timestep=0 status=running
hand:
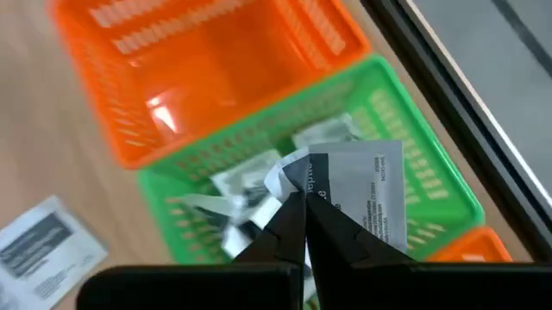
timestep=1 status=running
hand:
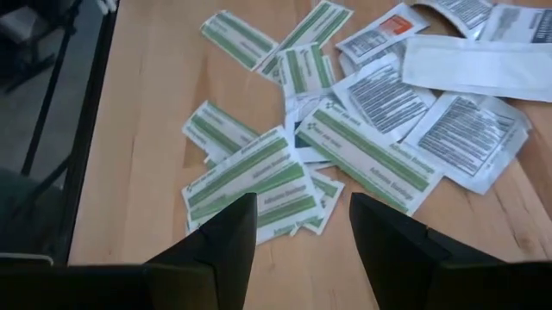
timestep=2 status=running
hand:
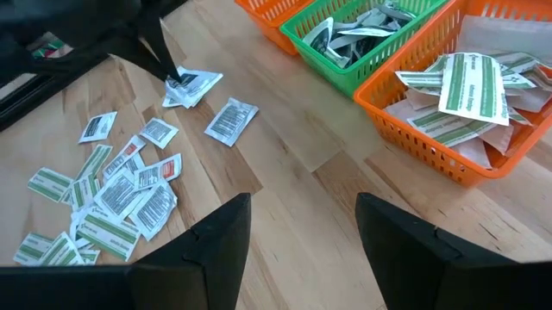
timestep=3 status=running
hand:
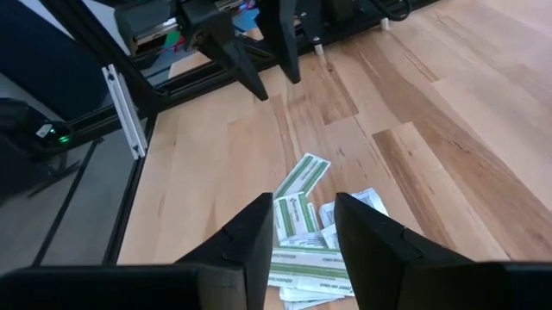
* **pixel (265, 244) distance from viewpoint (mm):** 84
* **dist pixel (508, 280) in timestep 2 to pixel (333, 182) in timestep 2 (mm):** 207
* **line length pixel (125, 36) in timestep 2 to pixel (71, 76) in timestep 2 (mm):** 413
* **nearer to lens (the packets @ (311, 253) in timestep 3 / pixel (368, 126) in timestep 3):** packets @ (311, 253) in timestep 3
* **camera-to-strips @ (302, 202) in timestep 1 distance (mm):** 175
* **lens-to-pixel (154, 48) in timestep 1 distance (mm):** 290
